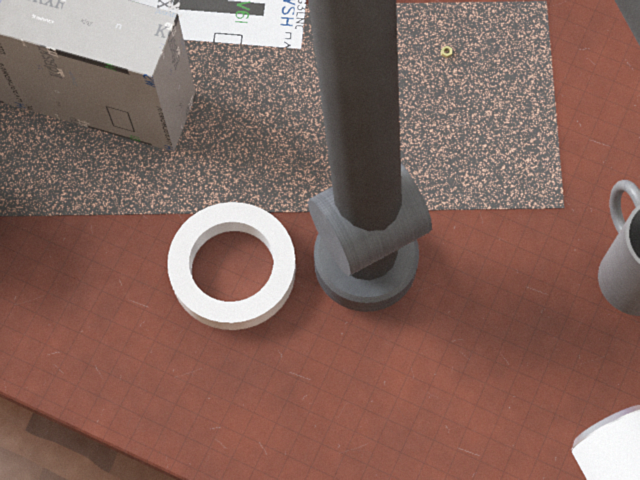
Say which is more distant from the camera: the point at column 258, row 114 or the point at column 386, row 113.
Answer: The point at column 258, row 114
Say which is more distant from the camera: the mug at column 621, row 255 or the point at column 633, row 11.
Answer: The mug at column 621, row 255
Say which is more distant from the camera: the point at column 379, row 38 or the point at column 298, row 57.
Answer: The point at column 298, row 57
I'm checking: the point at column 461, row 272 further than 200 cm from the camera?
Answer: No
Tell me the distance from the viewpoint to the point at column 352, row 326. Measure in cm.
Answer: 111.8 cm
